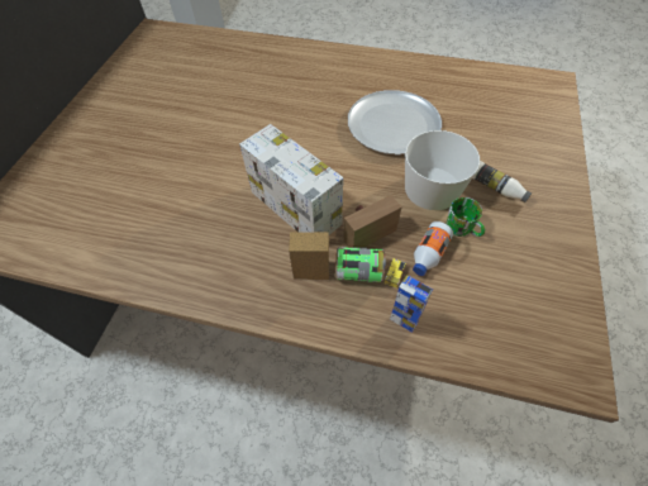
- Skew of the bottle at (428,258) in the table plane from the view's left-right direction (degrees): 59
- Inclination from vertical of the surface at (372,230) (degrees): 0
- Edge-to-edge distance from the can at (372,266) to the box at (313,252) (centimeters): 1.5
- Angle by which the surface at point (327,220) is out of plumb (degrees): 0
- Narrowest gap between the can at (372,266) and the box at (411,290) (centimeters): 6.2
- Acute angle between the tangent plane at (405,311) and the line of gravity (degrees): 0
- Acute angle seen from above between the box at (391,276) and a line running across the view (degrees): 67
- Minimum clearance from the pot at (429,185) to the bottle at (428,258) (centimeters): 6.7
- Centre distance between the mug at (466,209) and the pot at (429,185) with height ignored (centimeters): 13.4
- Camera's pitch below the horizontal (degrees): 57
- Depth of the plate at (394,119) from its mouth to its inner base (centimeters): 2.0
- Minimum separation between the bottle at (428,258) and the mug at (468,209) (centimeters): 2.3
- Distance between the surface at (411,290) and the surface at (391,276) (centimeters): 17.3
